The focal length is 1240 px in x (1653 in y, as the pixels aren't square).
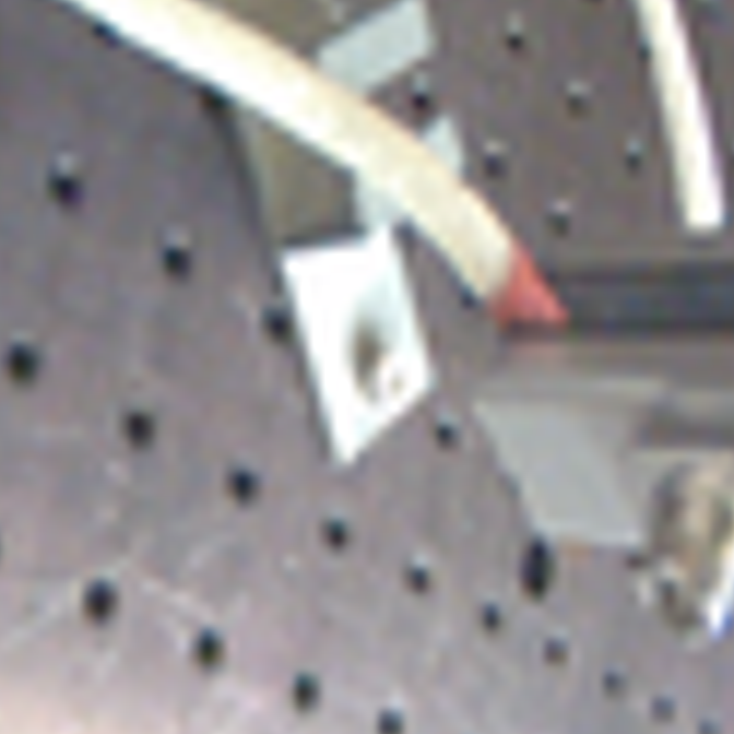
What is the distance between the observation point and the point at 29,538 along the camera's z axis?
20.2 cm

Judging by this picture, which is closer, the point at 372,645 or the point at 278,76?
the point at 278,76

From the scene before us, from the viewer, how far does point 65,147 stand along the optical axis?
0.208 m

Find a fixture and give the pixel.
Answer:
[349, 183]

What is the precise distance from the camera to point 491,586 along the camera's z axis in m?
0.277

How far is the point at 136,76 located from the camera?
218 mm

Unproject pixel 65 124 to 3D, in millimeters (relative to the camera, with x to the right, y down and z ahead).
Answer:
(-52, -32, 208)

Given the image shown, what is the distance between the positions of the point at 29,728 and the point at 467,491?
109 mm

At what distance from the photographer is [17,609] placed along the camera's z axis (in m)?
0.200

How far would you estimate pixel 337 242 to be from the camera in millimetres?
224

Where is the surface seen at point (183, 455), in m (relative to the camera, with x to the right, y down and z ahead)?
(-0.033, 0.012, 0.223)

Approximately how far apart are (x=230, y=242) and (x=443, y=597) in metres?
0.078

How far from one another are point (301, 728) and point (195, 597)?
0.033m

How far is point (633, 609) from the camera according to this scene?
31.3cm

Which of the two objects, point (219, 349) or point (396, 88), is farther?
point (396, 88)

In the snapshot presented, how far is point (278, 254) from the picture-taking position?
236 mm

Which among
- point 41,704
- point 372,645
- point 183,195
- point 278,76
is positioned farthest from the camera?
point 372,645

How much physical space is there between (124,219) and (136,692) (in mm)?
63
